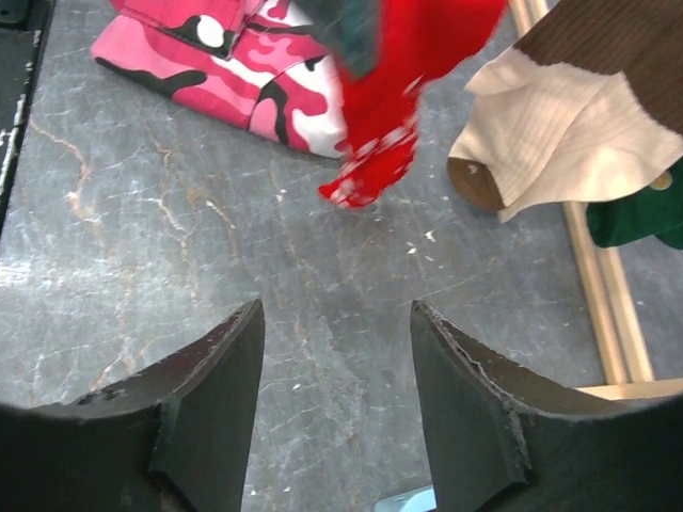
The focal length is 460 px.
In this image, the depth of the spot at (x=280, y=405) is roughly 352mm.
The estimated distance from the spot at (x=205, y=20) to the spot at (x=327, y=298) is 270mm.
From the viewpoint of this photo, the spot at (x=205, y=20) is 411mm away.
The image puts the spot at (x=478, y=411) at a depth of 78mm.
From the spot at (x=168, y=198) to the spot at (x=649, y=211) it is 381mm.
Between the spot at (x=462, y=464) and the spot at (x=168, y=198), the more distant from the lens is the spot at (x=168, y=198).
The spot at (x=327, y=298) appears at a camera distance of 390mm.
Seen from the camera, the spot at (x=649, y=211) lies at a depth of 346mm.
